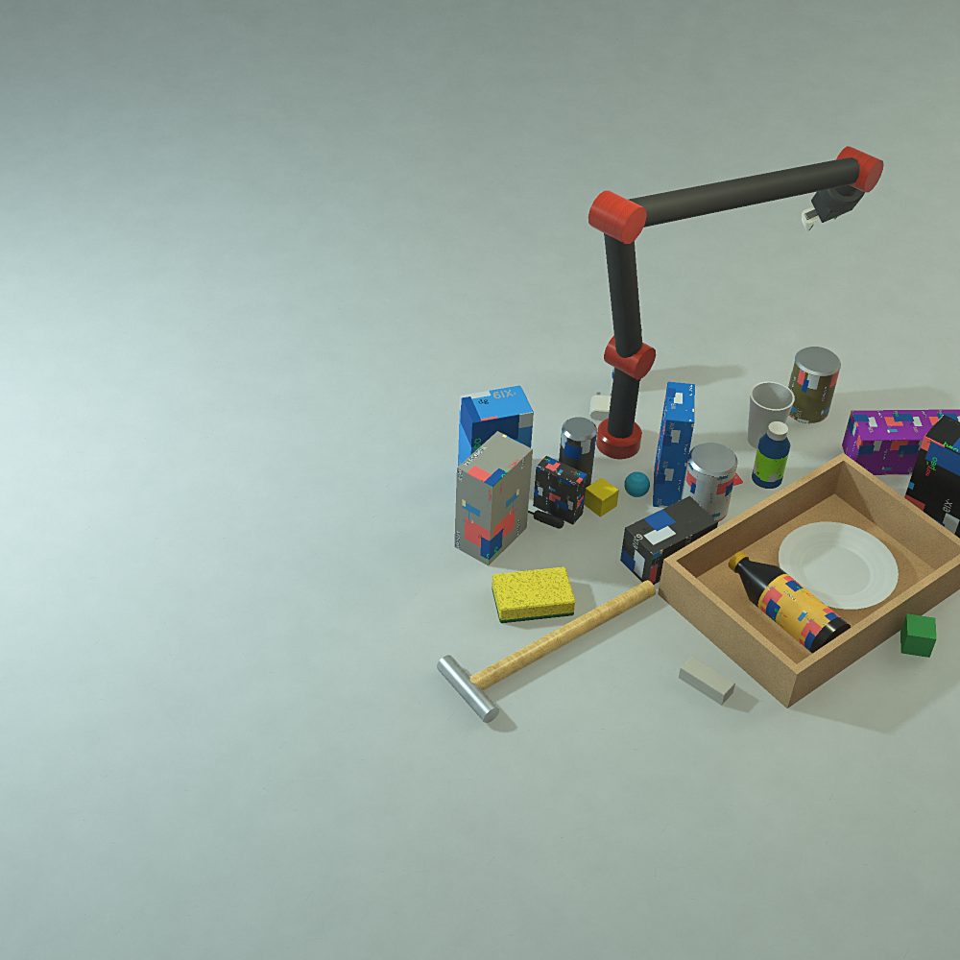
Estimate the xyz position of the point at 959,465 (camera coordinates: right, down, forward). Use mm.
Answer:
(707, -22, 2224)

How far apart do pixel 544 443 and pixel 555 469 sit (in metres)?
0.175

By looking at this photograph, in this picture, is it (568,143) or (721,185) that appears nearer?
(721,185)

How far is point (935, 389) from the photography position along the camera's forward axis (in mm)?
2568

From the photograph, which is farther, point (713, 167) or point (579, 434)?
point (713, 167)

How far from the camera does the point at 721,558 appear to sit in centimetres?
224.6

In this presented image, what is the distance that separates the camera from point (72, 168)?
2.967 meters

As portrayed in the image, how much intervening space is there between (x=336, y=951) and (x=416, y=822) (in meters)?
0.201

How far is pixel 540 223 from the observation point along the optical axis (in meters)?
2.885

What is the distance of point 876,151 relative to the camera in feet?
10.216

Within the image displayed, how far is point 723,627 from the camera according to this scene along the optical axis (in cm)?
210.8

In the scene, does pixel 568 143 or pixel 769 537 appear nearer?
pixel 769 537

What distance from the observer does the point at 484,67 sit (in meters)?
3.309

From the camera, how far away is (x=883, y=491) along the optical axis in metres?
2.278

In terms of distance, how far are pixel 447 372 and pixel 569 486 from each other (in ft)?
1.325

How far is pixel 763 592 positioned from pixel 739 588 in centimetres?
7.6

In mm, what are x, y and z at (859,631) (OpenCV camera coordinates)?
(522, 208, 2072)
